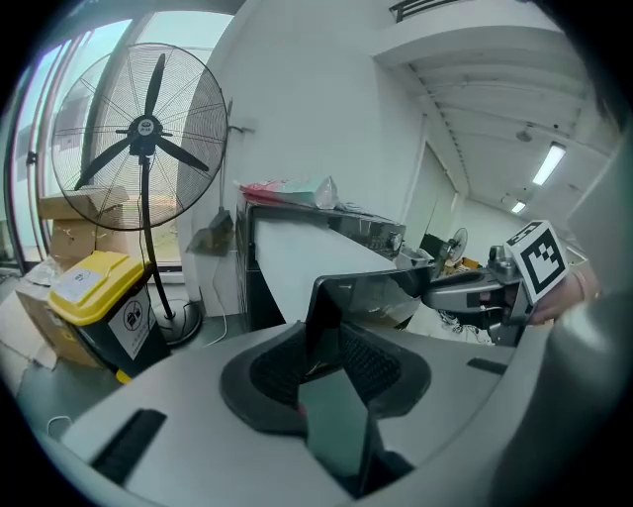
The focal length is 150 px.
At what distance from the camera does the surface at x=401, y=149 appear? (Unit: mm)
1385 millimeters
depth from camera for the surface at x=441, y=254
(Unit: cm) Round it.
208 centimeters
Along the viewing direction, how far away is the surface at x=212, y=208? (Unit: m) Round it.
0.75 meters
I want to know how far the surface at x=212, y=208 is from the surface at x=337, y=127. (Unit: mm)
1050 millimeters
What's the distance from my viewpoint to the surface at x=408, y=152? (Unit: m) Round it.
1.49 meters
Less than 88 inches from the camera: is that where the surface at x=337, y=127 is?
yes
